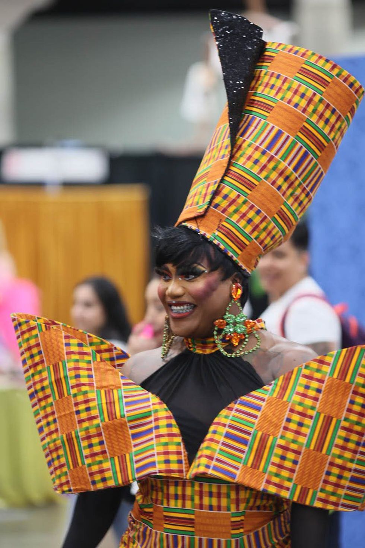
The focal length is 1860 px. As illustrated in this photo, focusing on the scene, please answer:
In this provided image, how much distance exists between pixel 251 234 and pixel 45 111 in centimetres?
2732

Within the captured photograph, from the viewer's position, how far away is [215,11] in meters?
4.30

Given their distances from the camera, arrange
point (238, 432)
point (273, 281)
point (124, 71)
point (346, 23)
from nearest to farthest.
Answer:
point (238, 432), point (273, 281), point (346, 23), point (124, 71)

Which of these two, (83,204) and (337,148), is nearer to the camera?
(337,148)

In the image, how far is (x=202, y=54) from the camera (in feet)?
96.0

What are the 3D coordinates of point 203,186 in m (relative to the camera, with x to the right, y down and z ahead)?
(0.05, -0.20, 4.24)

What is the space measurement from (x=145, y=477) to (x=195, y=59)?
27.5 meters

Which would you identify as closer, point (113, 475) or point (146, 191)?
point (113, 475)

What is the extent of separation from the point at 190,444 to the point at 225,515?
194mm

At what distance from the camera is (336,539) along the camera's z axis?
6.75 m

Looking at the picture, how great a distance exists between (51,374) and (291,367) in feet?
1.85

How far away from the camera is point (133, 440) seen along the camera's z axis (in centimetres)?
416

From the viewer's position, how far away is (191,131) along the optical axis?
103ft

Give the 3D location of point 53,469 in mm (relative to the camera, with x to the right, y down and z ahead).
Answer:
(-303, 457, 4355)

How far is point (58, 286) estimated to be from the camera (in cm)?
2116

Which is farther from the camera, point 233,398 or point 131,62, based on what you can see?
point 131,62

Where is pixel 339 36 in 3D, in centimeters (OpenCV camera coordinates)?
(160, -241, 1892)

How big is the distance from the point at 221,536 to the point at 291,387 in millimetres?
368

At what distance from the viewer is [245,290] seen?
170 inches

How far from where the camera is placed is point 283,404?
3.97 metres

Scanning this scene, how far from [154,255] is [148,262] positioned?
17140 millimetres

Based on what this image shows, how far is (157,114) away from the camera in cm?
3150

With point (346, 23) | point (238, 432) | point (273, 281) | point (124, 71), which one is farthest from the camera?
point (124, 71)
